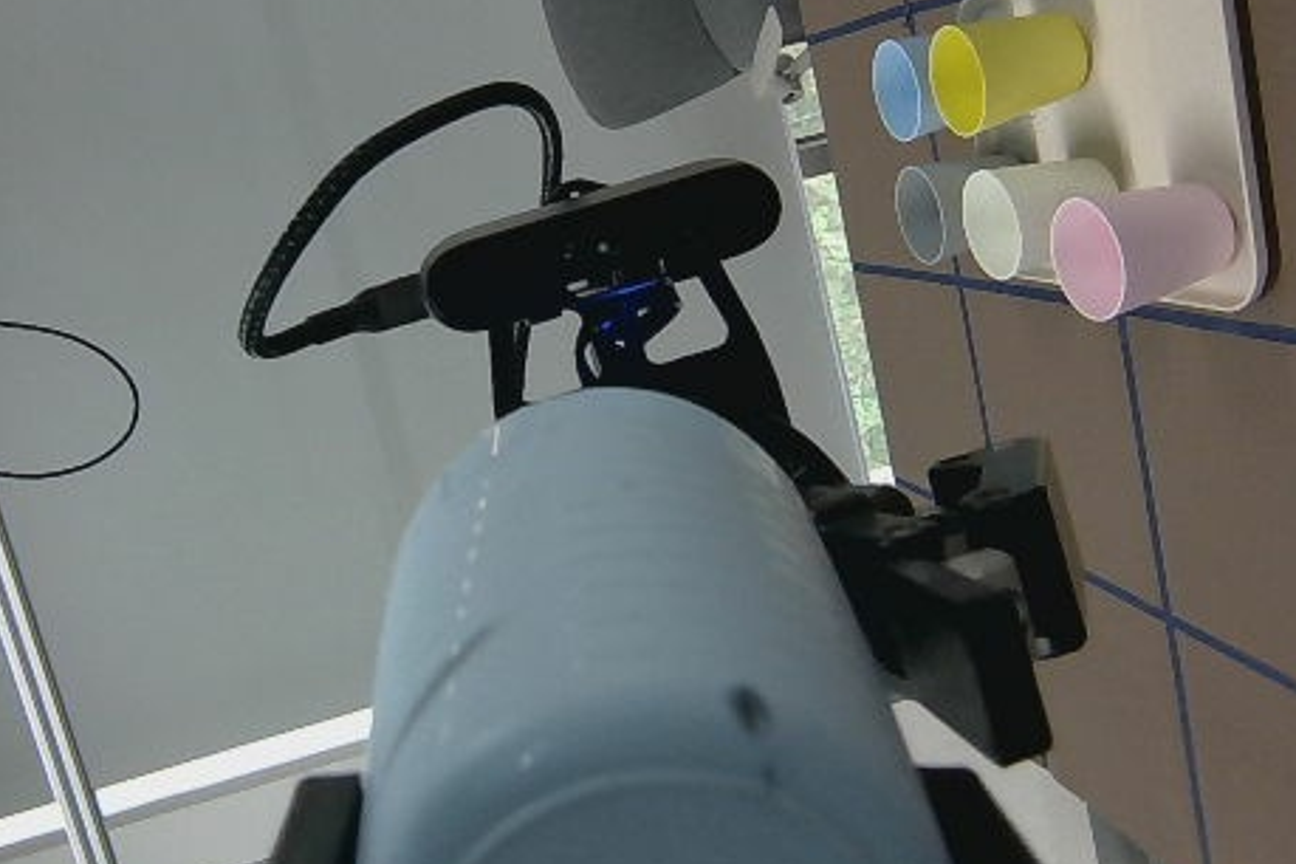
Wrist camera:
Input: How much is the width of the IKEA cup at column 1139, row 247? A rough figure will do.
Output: Maybe 7 centimetres.
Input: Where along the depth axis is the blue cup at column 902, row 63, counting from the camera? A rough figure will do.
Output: About 97 centimetres from the camera.
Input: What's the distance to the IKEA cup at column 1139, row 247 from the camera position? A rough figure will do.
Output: I'd estimate 77 centimetres.
